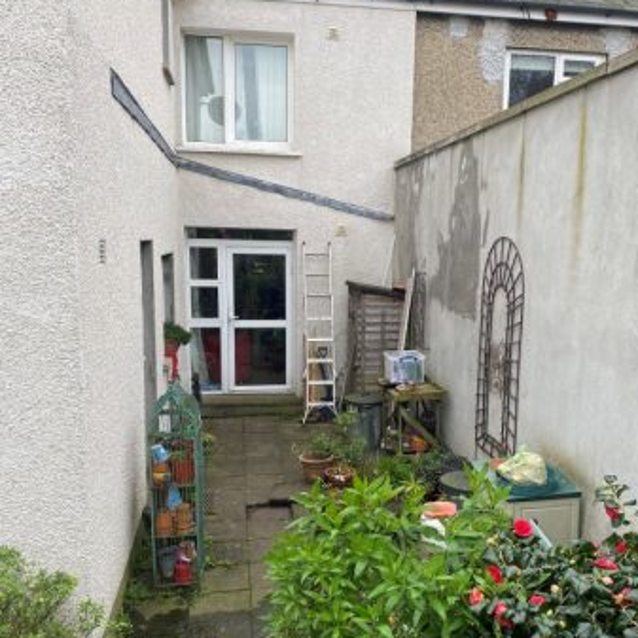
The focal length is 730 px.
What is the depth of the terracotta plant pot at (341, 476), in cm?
709.2
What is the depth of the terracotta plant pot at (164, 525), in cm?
525.4
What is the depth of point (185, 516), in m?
5.344
